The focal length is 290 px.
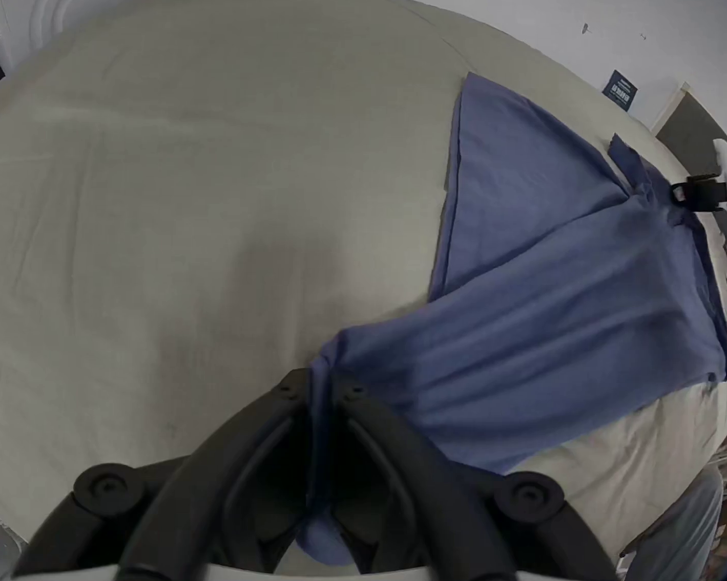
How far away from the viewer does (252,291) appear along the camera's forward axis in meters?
0.122

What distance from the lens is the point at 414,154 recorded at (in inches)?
7.08

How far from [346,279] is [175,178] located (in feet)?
0.372

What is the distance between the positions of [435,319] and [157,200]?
0.159 m

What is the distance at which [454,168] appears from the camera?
7.17 inches

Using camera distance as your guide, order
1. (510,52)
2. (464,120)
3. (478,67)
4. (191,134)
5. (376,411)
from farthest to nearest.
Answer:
(510,52) → (478,67) → (464,120) → (191,134) → (376,411)

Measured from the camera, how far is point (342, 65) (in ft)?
0.712

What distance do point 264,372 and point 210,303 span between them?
0.126ft

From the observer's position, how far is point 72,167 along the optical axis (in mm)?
116

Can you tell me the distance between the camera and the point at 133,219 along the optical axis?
11.8 centimetres

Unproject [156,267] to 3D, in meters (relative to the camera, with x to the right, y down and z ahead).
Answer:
(-0.097, -0.008, 0.114)

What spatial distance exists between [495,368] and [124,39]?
54.7cm

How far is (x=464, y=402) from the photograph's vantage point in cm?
13.5

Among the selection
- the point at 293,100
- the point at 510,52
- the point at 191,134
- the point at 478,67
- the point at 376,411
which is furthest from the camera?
the point at 510,52

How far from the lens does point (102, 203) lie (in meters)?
0.116

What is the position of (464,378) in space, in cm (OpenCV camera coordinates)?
(5.1, 4.4, 13.8)

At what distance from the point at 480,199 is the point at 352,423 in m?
0.154

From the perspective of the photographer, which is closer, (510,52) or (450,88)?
(450,88)

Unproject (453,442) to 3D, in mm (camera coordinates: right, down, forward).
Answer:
(46, 75, 129)

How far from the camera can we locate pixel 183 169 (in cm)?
13.6

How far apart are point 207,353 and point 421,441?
0.291ft

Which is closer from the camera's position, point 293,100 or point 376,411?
point 376,411

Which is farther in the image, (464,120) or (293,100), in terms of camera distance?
(464,120)
